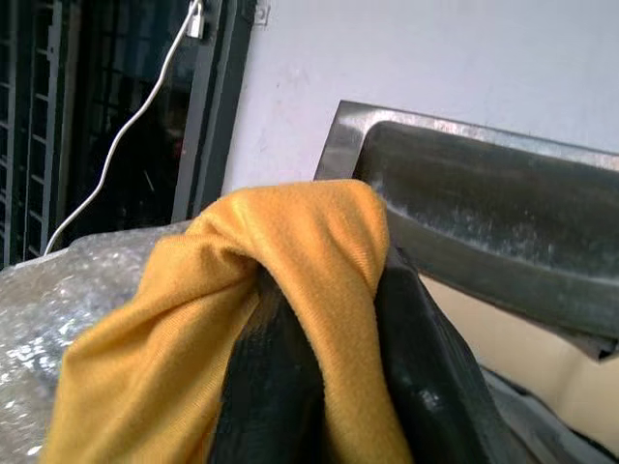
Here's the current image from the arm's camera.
Give a pixel on the yellow cloth, and its distance along the optical axis in mm. Return JSON.
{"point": [289, 281], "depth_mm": 64}
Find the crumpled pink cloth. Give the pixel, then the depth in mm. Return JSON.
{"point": null, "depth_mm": null}
Give an estimate of the distance between the spot at pixel [591, 98] and the spot at pixel [80, 417]. Give it in mm. Return JSON.
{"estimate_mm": 617}
